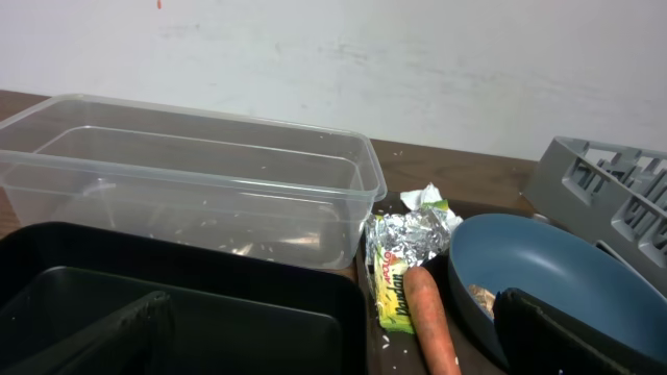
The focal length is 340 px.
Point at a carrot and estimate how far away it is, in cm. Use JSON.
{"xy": [422, 296], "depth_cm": 29.1}
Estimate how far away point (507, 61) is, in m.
0.585
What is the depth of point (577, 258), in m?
0.365
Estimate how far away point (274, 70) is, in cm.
56.2
